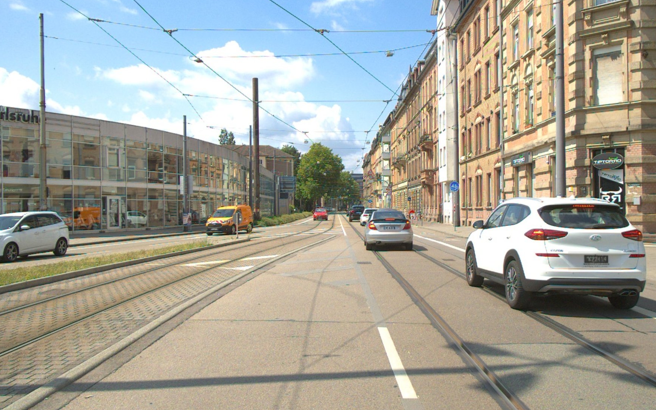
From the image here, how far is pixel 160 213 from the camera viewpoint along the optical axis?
57.6 m

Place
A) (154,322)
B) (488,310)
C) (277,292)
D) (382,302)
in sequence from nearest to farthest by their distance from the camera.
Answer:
(154,322)
(488,310)
(382,302)
(277,292)

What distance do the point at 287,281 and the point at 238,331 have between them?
4659 mm

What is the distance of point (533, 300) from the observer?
8.58m

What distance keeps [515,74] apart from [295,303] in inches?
1010

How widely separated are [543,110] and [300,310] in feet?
70.4

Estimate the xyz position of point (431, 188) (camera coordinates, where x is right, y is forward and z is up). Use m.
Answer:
(10.49, 61.15, 1.61)

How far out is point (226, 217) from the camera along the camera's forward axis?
39.4 metres

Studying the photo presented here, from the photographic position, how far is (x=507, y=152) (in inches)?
1294

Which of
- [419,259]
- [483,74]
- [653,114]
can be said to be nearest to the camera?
[419,259]

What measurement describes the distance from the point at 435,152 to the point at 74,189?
33.1m

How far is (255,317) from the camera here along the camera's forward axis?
843 cm

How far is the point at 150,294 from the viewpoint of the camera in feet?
35.6

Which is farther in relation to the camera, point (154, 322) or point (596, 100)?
point (596, 100)

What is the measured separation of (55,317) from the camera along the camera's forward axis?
866 cm

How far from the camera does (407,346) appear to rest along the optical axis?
670 cm

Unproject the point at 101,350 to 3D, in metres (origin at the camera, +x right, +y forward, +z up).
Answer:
(-2.47, 6.66, -1.51)

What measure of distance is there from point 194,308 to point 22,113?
104 ft

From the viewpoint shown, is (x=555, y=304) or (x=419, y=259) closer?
(x=555, y=304)

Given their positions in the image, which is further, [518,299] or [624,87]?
[624,87]

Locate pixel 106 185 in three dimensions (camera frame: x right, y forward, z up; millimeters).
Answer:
(-14744, 40688, 1206)

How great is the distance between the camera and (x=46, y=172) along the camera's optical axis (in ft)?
117

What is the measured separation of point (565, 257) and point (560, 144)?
1629 centimetres
